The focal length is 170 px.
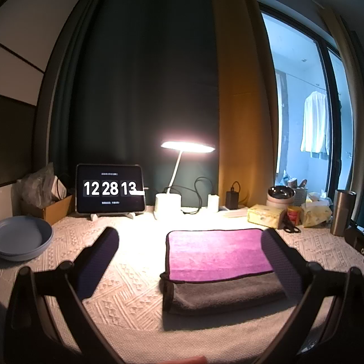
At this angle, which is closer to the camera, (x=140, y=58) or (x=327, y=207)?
(x=327, y=207)

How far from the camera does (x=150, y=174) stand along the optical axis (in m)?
0.655

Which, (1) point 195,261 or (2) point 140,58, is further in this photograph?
(2) point 140,58

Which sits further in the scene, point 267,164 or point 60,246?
point 267,164

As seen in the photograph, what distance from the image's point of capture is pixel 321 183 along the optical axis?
172.1 cm

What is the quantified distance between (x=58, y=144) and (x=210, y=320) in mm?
713

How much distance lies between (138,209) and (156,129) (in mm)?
298

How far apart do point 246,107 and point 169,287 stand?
2.155 ft

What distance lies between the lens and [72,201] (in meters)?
0.502

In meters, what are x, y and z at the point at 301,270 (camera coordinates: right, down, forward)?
(0.056, 0.042, 0.059)

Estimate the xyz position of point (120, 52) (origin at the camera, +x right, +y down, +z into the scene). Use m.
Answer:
(-0.259, -0.530, 0.519)

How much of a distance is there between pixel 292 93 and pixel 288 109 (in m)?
0.261

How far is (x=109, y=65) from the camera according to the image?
52.5 centimetres

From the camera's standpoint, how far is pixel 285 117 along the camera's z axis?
2.085 metres

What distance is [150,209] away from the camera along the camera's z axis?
660 millimetres

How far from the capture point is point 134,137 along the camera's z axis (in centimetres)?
61.9

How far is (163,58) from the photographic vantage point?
0.549m

